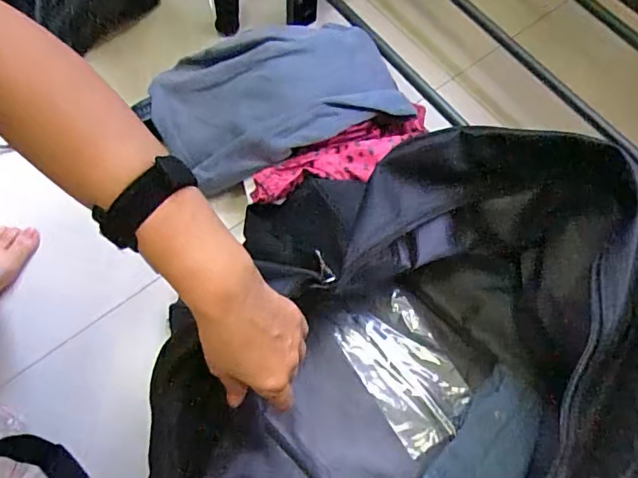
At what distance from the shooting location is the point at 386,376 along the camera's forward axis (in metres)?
0.586

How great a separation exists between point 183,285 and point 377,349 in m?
0.326

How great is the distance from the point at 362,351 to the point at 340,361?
2.8cm

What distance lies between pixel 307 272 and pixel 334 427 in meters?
0.175

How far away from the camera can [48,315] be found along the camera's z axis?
2.167 ft

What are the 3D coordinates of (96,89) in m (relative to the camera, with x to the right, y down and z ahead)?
(-0.137, -0.092, 0.313)

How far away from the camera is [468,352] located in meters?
0.584

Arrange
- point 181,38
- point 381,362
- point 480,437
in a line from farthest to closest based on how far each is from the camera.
point 181,38 > point 381,362 > point 480,437

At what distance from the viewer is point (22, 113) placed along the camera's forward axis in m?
0.305

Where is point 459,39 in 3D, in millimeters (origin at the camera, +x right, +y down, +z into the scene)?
(207, -293, 742)

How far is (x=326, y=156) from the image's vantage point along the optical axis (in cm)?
62.6

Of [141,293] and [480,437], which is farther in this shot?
[141,293]

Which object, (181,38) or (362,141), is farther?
(181,38)

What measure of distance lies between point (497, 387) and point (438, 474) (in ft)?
0.362

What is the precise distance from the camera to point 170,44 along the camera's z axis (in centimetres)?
113.8

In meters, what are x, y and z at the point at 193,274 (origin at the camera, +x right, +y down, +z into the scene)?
(-0.080, 0.022, 0.323)

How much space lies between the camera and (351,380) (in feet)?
1.918

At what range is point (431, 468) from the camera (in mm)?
525

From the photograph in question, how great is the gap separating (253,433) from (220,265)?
26.7 centimetres

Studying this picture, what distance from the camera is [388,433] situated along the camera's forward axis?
0.564m

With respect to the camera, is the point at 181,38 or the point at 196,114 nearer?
the point at 196,114

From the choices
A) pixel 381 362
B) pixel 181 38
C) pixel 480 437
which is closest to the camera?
pixel 480 437

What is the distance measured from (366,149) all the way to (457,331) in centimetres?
24.2
